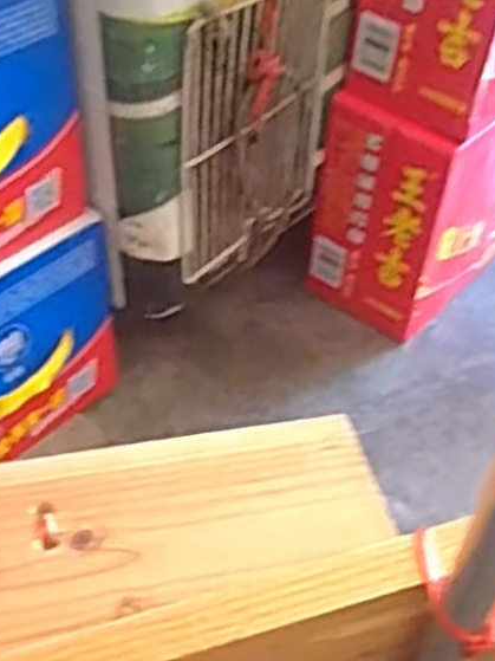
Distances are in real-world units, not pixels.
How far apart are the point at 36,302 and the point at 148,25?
201mm

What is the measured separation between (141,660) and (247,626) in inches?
1.24

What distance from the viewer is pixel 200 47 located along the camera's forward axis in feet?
2.008

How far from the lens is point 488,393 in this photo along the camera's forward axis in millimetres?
821

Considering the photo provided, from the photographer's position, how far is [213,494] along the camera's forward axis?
1.514ft

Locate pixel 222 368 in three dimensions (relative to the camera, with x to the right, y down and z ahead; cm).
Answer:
(-2.3, 3.6, 83.4)

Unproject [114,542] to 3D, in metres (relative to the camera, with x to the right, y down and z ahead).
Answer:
(-0.065, 0.104, 0.439)

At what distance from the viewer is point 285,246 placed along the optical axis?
96.5 cm

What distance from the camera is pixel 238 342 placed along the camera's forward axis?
2.827 ft

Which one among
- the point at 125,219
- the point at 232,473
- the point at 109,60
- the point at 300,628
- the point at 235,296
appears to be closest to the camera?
the point at 300,628

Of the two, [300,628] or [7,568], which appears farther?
[7,568]

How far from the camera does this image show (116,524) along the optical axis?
44.6cm

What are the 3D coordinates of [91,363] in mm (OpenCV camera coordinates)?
(-127, 28, 746)

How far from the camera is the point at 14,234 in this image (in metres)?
0.628

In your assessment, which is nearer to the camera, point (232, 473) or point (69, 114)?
point (232, 473)

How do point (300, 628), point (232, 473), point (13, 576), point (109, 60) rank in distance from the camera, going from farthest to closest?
point (109, 60) > point (232, 473) > point (13, 576) > point (300, 628)

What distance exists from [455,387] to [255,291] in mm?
221

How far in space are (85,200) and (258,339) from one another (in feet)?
0.855

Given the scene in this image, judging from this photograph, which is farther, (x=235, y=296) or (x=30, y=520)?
(x=235, y=296)

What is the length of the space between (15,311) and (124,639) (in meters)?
0.423

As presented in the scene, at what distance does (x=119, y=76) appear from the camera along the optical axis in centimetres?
60.8

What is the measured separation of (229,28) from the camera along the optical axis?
24.60 inches

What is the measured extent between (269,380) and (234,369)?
0.111 feet
